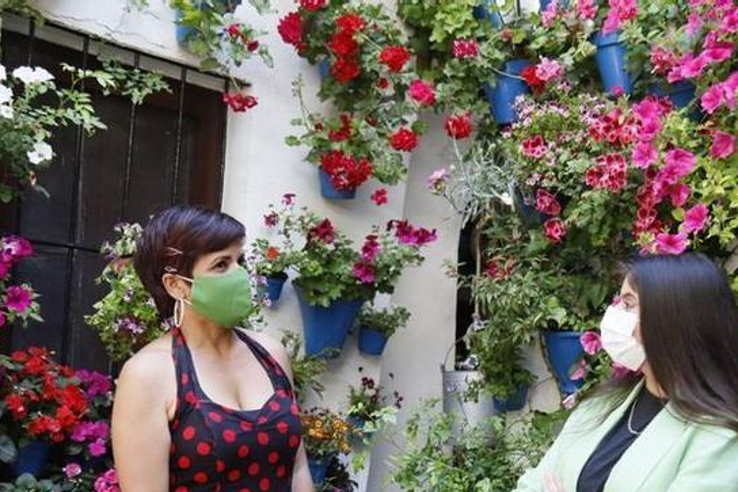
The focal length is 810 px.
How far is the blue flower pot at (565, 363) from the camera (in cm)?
277.6
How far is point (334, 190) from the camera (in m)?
2.957
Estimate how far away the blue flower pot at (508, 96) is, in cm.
306.2
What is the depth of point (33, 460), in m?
2.311
